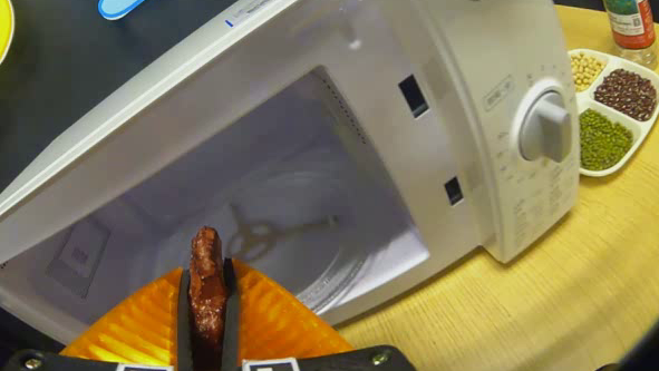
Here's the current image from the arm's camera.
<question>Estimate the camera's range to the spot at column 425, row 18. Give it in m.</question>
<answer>approximately 0.113 meters</answer>
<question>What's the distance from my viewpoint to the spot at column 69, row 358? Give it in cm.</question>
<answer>approximately 6.2 centimeters</answer>
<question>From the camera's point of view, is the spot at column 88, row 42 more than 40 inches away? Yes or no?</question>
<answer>no</answer>
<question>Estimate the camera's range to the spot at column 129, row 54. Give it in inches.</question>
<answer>approximately 17.6 inches</answer>
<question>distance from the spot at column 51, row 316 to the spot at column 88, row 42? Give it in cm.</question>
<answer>approximately 46.1 centimeters</answer>
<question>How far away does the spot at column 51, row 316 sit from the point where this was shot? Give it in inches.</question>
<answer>approximately 7.4 inches</answer>
